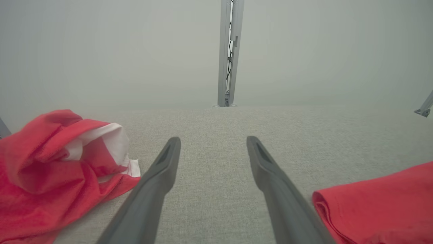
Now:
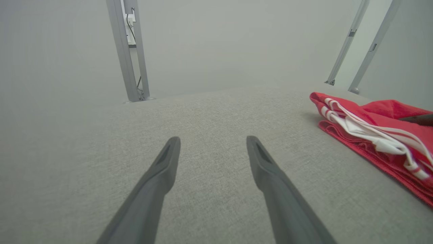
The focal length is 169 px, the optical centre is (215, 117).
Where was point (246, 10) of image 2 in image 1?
[331, 36]
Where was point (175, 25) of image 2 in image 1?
[265, 49]
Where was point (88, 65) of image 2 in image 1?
[198, 76]
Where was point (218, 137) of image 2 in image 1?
[303, 137]
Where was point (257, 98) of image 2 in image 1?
[335, 116]
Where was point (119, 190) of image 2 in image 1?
[246, 153]
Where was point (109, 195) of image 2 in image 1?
[241, 154]
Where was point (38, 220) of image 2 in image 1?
[209, 157]
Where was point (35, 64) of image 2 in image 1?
[168, 73]
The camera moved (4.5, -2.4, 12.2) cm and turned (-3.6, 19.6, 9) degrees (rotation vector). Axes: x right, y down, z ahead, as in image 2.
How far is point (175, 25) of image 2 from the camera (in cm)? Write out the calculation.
In image 1: (265, 49)
Lens distortion: small
Without the rotation = (265, 49) rotated by (3.6, -19.6, -9) degrees = (195, 36)
Disparity in x = 195 - 175 = 20 px
Pixels from centre = 195 - 215 = -20 px
Depth = (focal length · move right - pixels from centre · move ahead) / disparity = (169 · 4.5 - (-20) · 12.2) / 20 = (760.5 - (-244)) / 20 = 1004.5 / 20 = 50.2 cm
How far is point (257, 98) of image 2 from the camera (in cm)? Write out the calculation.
In image 1: (335, 116)
Lens distortion: small
Without the rotation = (335, 116) rotated by (3.6, -19.6, -9) degrees = (261, 94)
Disparity in x = 261 - 257 = 4 px, too small to triangulate
Depth by eye ≈ 33.2 cm
